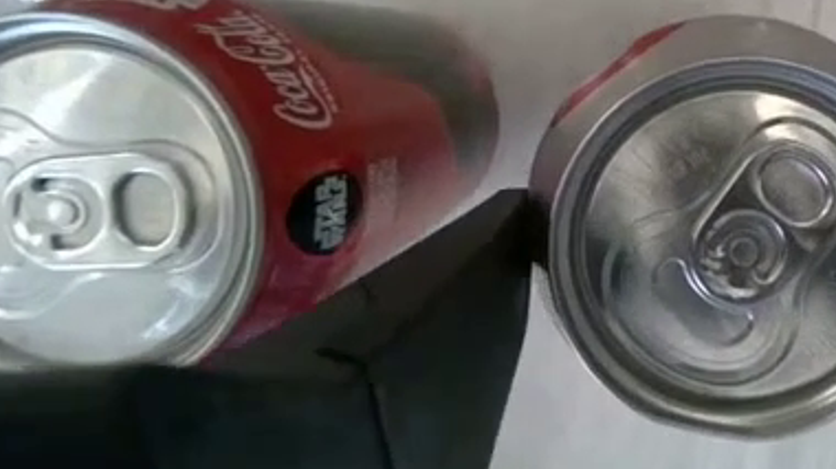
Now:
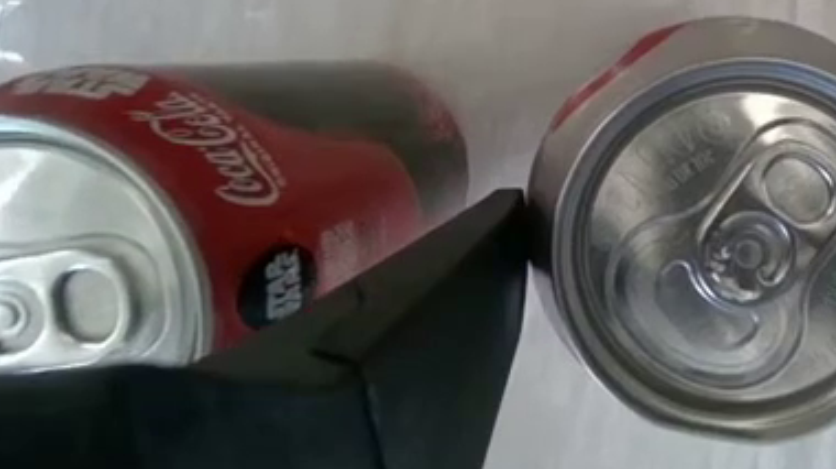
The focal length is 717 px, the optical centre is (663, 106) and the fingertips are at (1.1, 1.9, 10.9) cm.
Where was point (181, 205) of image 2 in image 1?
[242, 121]
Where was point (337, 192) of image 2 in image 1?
[383, 127]
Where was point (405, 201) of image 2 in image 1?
[442, 147]
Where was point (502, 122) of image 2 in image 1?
[534, 86]
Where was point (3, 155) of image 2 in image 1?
[73, 55]
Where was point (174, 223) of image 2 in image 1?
[237, 138]
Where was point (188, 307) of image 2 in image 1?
[240, 220]
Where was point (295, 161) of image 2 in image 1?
[347, 92]
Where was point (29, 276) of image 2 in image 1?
[92, 175]
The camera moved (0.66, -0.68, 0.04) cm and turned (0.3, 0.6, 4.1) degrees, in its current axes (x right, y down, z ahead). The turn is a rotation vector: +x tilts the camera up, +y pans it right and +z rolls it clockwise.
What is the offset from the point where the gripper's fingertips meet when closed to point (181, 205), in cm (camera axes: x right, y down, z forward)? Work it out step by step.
Match in image 1: (242, 121)
Lens distortion: small
With the camera's turn undone = (242, 121) rotated by (-0.3, -0.6, -4.1) degrees = (234, 155)
Disparity in x = 234 - 181 = 53 px
Pixels from centre = 234 - 663 = -429 px
Depth = (focal length × move right - pixels from centre × move ahead) / disparity = (717 × 0.66 - (-429) × 0.04) / 53 = (473.22 - (-17.16)) / 53 = 490.38 / 53 = 9.3 cm
Right of the camera = (x - centre x) × depth / focal length = (181 - 663) × 9.3 / 717 = -6.3 cm
Down from the camera = (y - centre y) × depth / focal length = (205 - 106) × 9.3 / 717 = 1.3 cm
From the fingertips = (right, down, depth) - fingertips = (-6.3, 1.3, 9.3) - (1.1, 1.9, 10.9) = (-7.4, -0.6, -1.6) cm
Between the fingers? no
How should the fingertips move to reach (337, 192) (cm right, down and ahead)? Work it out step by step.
Match in image 1: (383, 127)
Lens distortion: small
With the camera's turn undone = (383, 127) rotated by (-0.3, -0.6, -4.1) degrees = (377, 151)
Disparity in y = 151 - 192 = -41 px
Pixels from centre = 151 - 106 = 45 px
Depth = (focal length × move down - pixels from centre × move ahead) / disparity = (717 × (-0.68) - 45 × 0.04) / (-41) = (-487.56 - 1.8) / (-41) = -489.36 / (-41) = 11.9 cm
Right of the camera = (x - centre x) × depth / focal length = (337 - 663) × 11.9 / 717 = -5.4 cm
Down from the camera = (y - centre y) × depth / focal length = (192 - 106) × 11.9 / 717 = 1.4 cm
From the fingertips = (right, down, depth) - fingertips = (-5.4, 1.4, 11.9) - (1.1, 1.9, 10.9) = (-6.5, -0.5, 1.0) cm
Between the fingers? no
